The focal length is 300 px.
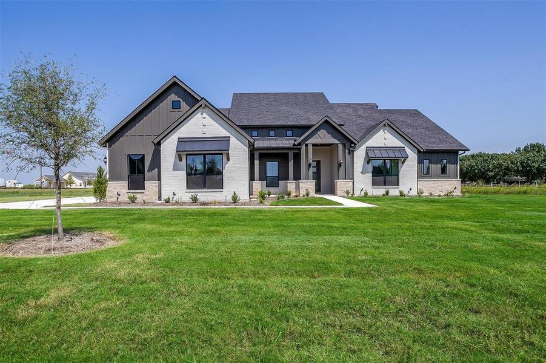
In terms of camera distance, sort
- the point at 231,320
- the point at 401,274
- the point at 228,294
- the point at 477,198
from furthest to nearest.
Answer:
the point at 477,198, the point at 401,274, the point at 228,294, the point at 231,320

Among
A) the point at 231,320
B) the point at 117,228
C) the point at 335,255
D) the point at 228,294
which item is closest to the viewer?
the point at 231,320

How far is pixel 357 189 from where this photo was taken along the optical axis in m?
23.8

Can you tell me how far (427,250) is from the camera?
654 centimetres

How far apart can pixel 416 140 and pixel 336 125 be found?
29.8ft

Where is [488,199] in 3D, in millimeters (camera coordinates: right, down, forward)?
(14127, 1214, 19938)

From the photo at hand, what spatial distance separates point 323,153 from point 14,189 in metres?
50.8

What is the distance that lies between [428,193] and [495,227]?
16.7m

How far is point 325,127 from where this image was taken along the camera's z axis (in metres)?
22.3

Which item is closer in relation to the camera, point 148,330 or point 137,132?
point 148,330

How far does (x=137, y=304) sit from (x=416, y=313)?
350cm

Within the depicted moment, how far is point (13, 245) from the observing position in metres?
7.21

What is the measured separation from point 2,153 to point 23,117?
3.56 feet

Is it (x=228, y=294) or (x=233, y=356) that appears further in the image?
(x=228, y=294)

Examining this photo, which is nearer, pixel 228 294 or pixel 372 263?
pixel 228 294

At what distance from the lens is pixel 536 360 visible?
9.21 ft

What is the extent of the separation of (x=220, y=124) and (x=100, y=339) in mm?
17533

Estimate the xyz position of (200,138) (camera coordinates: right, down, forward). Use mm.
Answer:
(-4672, -2768, 19672)

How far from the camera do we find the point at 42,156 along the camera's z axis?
754 cm

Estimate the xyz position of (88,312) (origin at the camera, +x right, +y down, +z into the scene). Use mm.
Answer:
(-2256, 1607, 3719)

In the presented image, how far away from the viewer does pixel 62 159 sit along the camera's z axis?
25.1 ft

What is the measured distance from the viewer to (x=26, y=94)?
709 cm

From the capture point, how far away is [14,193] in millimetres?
37156
